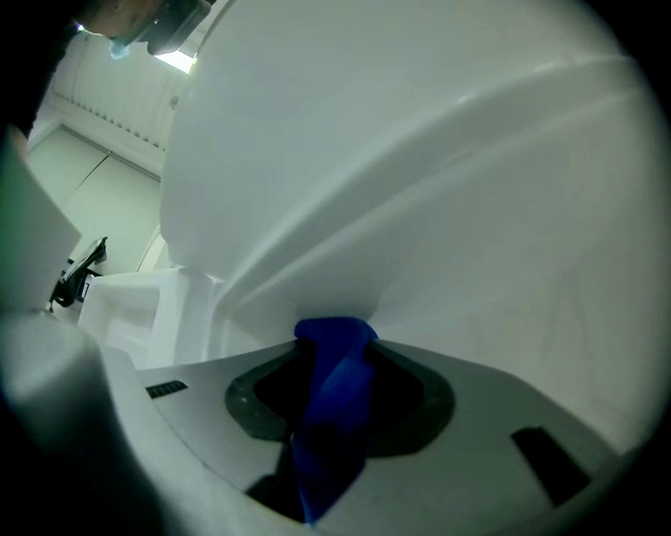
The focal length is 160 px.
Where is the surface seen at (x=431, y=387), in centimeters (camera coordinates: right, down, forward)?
(3.3, 4.3, 4.2)

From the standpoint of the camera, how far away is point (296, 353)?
3.02 inches

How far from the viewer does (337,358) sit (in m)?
0.083

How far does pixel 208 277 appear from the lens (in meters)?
0.092

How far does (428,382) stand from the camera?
0.045 metres

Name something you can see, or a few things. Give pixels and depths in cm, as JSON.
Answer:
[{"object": "blue cloth", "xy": [332, 407], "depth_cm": 6.8}]

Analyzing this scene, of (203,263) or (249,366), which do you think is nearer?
(249,366)

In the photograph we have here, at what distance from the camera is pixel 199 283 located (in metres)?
0.088

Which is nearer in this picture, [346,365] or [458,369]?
[458,369]

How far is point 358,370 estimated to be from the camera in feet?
0.253

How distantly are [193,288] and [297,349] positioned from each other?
8.0cm

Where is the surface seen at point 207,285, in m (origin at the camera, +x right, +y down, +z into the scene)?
(-0.088, 0.014, 0.090)

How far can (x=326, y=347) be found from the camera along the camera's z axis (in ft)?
0.295

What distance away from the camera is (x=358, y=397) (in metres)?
0.071

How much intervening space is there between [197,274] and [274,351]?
75 mm

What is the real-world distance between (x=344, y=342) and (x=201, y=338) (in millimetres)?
86

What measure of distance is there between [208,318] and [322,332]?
7.3 cm
